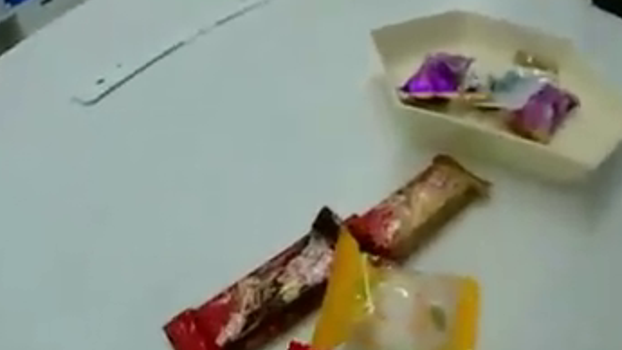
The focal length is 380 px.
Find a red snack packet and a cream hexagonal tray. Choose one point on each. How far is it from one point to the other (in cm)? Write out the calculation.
Red snack packet: at (211, 336), depth ≈ 14.7 cm
Cream hexagonal tray: at (473, 134), depth ≈ 19.2 cm
Gap in the image plane ≈ 16.0 cm
Depth gap = 19.2 - 14.7 = 4.5 cm
Straight-line distance = √(gap in the image plane² + depth gap²) = √(16.0² + 4.5²) = 16.6 cm
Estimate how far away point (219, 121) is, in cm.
26.2
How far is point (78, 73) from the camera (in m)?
0.375
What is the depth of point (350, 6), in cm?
40.3
